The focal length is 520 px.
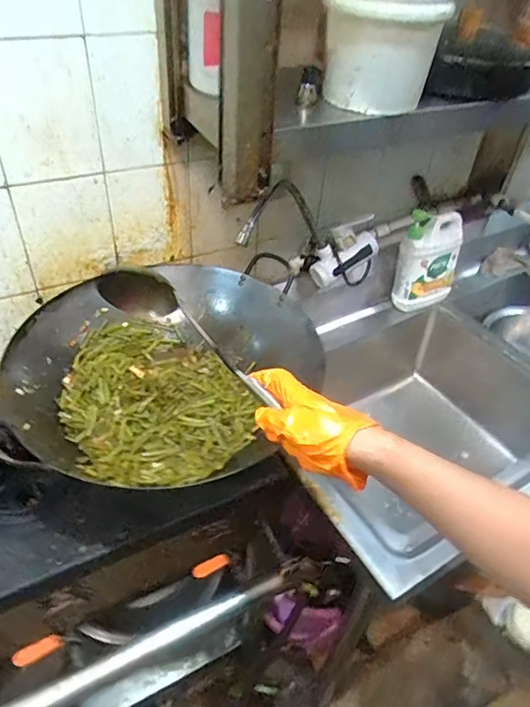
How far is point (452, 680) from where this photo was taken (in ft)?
4.870

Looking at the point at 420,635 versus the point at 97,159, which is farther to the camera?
the point at 420,635

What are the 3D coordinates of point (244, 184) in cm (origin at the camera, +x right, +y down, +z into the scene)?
(-2.8, -22.7, 69.1)

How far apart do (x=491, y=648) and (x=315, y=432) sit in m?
1.397

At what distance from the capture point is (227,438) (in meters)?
0.835

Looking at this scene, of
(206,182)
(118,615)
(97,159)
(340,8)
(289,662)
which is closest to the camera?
(340,8)

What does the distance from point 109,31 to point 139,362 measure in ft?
1.758

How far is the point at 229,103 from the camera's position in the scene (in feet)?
2.080

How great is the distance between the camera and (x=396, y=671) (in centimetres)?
147.3

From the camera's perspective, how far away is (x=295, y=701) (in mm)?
1405

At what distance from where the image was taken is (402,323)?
1.381m

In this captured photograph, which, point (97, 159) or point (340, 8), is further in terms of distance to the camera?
point (97, 159)

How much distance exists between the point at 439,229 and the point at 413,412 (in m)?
0.482

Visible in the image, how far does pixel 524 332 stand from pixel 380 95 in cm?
122.7

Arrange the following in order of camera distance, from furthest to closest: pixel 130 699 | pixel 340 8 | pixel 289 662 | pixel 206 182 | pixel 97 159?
pixel 289 662, pixel 130 699, pixel 206 182, pixel 97 159, pixel 340 8

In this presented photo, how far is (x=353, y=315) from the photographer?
136.8 cm

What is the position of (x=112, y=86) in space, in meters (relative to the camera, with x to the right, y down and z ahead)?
(-0.243, -0.424, 0.811)

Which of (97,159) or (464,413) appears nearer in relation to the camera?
(97,159)

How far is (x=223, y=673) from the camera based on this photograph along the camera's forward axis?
4.701ft

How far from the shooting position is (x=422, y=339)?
4.704ft

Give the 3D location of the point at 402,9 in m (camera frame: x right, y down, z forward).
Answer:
(0.177, -0.443, 0.658)

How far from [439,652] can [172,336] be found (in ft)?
3.944

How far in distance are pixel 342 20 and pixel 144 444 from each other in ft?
2.278
